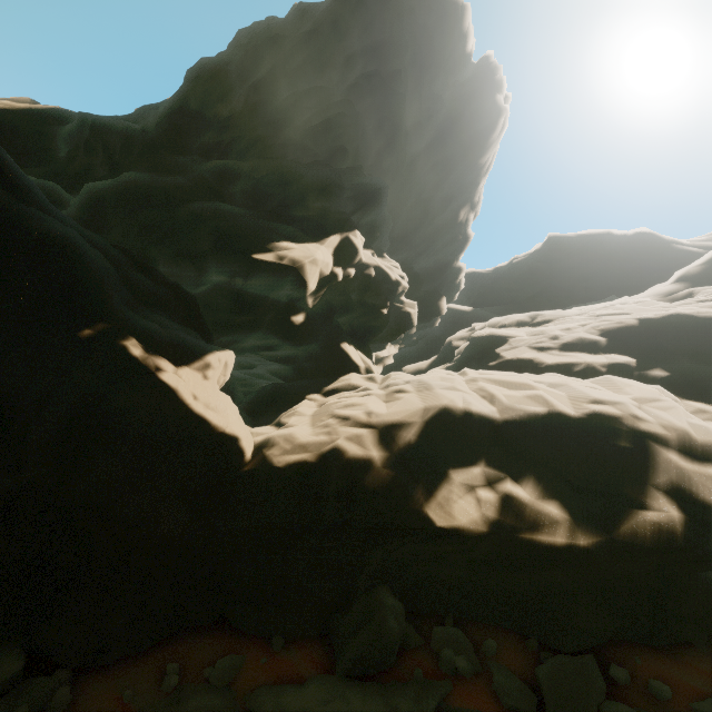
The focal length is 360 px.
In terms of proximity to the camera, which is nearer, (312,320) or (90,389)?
(90,389)

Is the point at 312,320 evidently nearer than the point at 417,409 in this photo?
No

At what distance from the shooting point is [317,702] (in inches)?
239

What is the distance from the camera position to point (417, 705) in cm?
591

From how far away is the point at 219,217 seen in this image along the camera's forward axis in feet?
35.8

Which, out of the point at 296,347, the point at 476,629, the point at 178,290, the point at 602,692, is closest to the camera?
the point at 602,692

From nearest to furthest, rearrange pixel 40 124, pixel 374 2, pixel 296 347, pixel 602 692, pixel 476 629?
pixel 602 692, pixel 476 629, pixel 296 347, pixel 374 2, pixel 40 124

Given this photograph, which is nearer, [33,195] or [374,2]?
[33,195]

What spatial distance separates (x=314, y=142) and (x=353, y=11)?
6.79m

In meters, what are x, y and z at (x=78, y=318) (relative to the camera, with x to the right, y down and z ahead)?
(-5.34, -0.72, 6.85)

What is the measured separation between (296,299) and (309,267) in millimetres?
1761

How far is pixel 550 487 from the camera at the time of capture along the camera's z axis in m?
7.71

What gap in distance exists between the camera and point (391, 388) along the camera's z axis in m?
10.6

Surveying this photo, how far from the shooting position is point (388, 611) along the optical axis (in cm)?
688

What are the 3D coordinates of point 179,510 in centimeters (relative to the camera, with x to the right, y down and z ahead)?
(-365, 319, 738)

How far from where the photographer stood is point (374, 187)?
1438cm

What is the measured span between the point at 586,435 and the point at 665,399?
3.29m

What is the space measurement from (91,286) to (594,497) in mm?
11293

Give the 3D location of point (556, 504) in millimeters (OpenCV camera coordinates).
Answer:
(4149, 3069, 7355)

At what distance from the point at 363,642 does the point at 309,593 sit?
1510 millimetres

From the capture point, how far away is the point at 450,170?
24.2 m

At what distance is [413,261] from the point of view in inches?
1148

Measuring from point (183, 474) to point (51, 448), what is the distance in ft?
8.82
